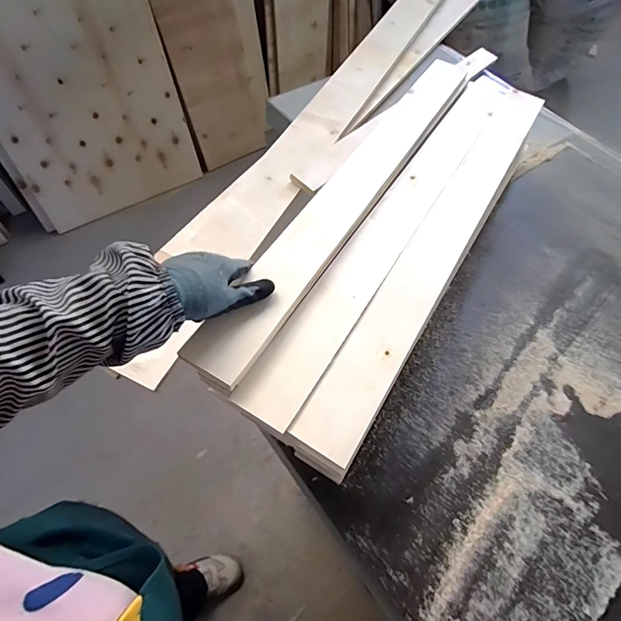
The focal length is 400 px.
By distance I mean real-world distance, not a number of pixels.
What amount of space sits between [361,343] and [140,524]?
3.149 ft

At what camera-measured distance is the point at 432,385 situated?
597 millimetres

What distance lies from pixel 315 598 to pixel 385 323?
36.03 inches

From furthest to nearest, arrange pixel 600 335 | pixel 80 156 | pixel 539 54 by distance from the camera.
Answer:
pixel 539 54, pixel 80 156, pixel 600 335

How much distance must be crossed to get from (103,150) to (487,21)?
1.608 metres

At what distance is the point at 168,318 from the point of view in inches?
15.14

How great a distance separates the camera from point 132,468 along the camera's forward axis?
1127 mm

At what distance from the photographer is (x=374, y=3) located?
63.06 inches

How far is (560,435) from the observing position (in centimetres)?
57.1

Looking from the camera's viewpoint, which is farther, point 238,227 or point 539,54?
point 539,54

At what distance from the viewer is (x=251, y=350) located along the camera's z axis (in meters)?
0.439

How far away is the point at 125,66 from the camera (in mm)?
1154

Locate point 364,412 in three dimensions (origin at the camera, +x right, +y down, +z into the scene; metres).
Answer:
(0.058, 0.109, 0.432)

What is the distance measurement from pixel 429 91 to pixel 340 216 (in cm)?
35.5

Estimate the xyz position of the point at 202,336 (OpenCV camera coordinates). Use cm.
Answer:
(-11.7, 2.8, 43.9)

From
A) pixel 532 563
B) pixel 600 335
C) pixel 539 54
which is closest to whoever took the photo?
pixel 532 563

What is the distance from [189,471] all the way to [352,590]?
542 mm

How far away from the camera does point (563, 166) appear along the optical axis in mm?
859

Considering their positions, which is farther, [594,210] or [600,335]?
[594,210]

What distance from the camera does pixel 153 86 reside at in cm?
124.9

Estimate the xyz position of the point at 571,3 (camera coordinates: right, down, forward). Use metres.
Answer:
(1.099, -1.294, 1.699)

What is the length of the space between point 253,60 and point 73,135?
2.188 ft

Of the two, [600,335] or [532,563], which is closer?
[532,563]
